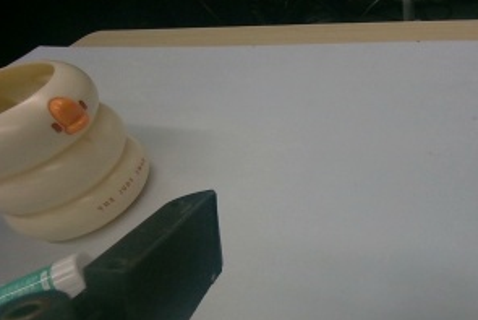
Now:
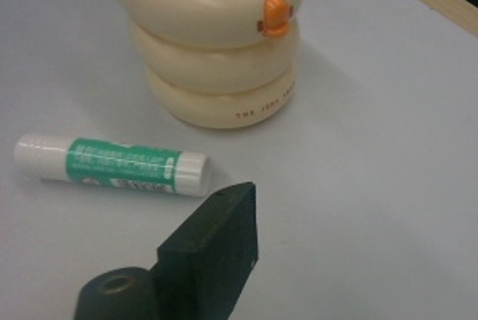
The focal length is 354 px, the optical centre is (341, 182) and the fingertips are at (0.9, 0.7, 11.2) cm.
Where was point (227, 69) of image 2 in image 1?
[64, 174]
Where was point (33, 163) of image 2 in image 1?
out of view
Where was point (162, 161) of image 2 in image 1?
[37, 278]
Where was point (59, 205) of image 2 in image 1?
out of view
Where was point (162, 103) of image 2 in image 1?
[34, 236]
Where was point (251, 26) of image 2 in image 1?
[50, 130]
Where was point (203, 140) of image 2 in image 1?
[79, 246]
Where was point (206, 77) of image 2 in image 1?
[47, 191]
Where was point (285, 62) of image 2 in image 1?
[118, 145]
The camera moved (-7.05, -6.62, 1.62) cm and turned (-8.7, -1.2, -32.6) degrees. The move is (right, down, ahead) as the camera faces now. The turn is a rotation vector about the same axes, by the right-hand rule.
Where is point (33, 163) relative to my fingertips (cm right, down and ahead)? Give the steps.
Match in image 1: out of view, so can't triangulate
Estimated depth ≈ 18.8 cm
Right of the camera ≈ -16.6 cm
Down from the camera ≈ -1.1 cm
From the fingertips = (right, down, depth) − fingertips = (-16.6, -1.1, 18.8) − (0.9, 0.7, 11.2) = (-17.5, -1.8, 7.6) cm
Between the fingers? no
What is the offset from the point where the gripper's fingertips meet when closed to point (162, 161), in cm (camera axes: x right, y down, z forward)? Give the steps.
Match in image 1: (37, 278)
Lens distortion: small
Corrected for the turn = (37, 278) rotated by (8.7, 1.2, 32.6) degrees = (58, 51)
Shift in y = 51 − 161 = -110 px
Pixels from centre = 51 − 182 = -131 px
Depth = (focal length × move down − pixels from centre × move ahead) ÷ shift = (354 × (-6.62) − (-131) × 1.62) ÷ (-110) = (-2343.48 − (-212.22)) ÷ (-110) = -2131.26 ÷ (-110) = 19.4 cm
Right of the camera = (x − centre x) × depth ÷ focal length = (162 − 341) × 19.4 ÷ 354 = -9.8 cm
Down from the camera = (y − centre y) × depth ÷ focal length = (161 − 182) × 19.4 ÷ 354 = -1.2 cm
From the fingertips = (right, down, depth) − fingertips = (-9.8, -1.2, 19.4) − (0.9, 0.7, 11.2) = (-10.7, -1.9, 8.2) cm
Between the fingers? no
